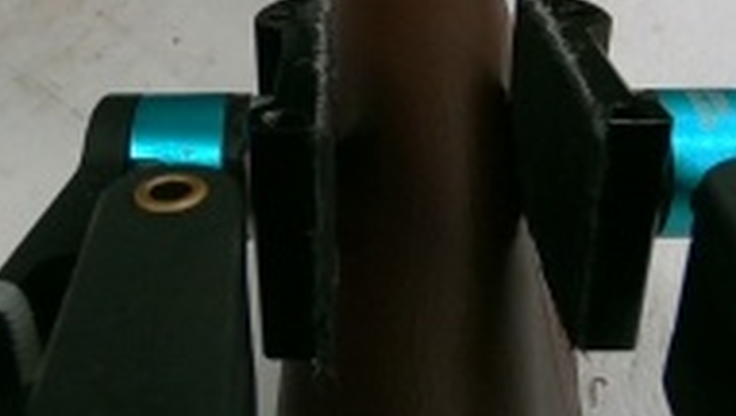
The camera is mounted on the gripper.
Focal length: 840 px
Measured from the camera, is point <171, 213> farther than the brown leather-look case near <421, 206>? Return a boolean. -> false
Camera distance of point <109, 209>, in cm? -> 7.2 centimeters
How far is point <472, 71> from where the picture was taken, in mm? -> 111 millimeters
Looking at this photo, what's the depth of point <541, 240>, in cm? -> 9.7 centimeters
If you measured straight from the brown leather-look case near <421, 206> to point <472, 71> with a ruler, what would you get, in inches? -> 1.0 inches
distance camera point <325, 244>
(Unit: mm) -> 83 millimeters
